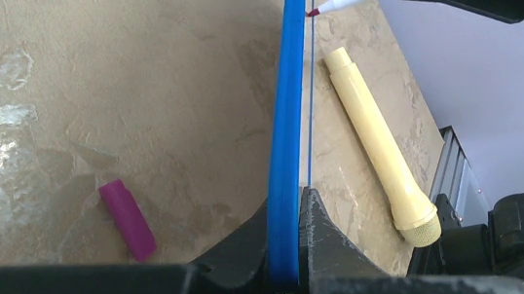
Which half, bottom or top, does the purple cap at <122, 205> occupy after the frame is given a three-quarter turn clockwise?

bottom

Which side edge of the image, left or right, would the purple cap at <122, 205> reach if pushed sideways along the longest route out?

right

